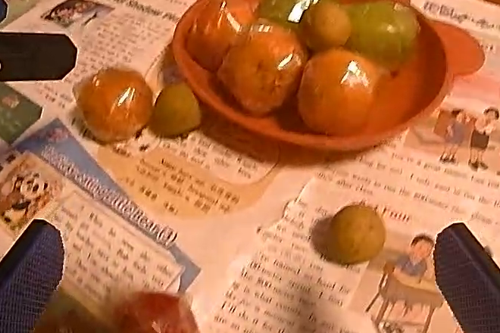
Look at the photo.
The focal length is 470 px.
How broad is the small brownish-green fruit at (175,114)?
Around 0.9 inches across.
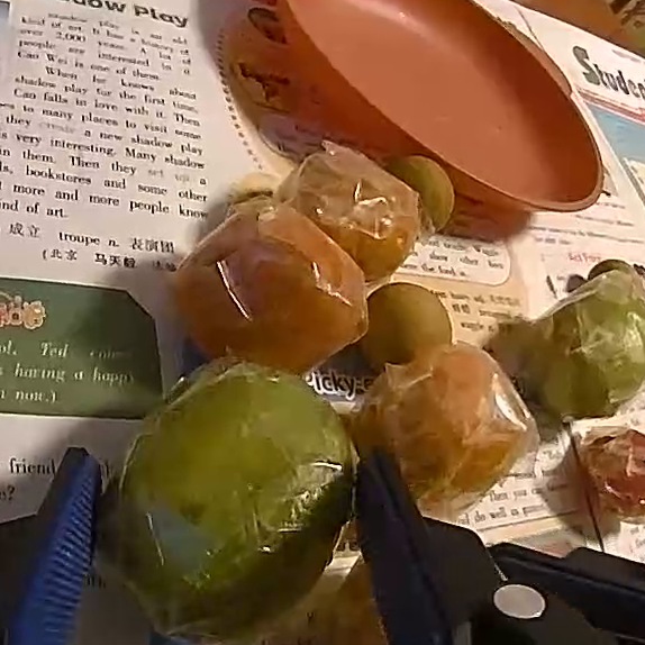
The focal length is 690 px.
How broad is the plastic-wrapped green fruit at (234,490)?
Around 1.6 inches across.
